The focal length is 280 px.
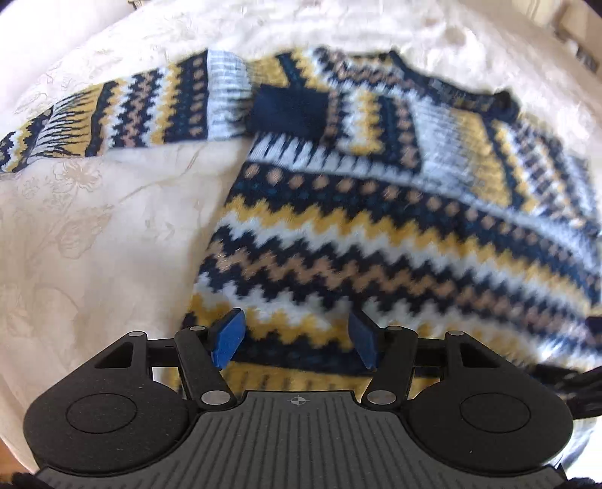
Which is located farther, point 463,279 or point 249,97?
point 249,97

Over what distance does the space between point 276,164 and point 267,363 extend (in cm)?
13.1

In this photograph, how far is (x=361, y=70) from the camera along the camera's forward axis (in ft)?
0.824

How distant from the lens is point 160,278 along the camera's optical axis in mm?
157

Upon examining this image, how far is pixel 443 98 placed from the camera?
0.247 metres

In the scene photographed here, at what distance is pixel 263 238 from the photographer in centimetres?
16.8

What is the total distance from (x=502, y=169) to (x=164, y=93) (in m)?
0.335

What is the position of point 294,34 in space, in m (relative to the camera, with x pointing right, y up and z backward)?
(-0.005, 0.286, -0.289)

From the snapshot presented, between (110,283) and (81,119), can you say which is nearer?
(110,283)

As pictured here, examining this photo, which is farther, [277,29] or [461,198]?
[277,29]

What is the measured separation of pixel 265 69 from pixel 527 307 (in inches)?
12.74

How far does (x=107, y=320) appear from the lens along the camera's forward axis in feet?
0.464

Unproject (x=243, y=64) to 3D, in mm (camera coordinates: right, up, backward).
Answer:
(-57, 195, -242)

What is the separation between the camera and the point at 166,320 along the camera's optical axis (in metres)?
0.145

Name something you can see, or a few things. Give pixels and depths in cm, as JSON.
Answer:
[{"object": "cream embroidered bedspread", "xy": [94, 233], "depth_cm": 16.7}, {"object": "sweater", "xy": [376, 241], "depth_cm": 16.8}]

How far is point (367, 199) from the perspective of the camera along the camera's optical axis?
7.13 inches

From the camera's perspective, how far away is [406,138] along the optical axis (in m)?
0.204

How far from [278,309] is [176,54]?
344 mm
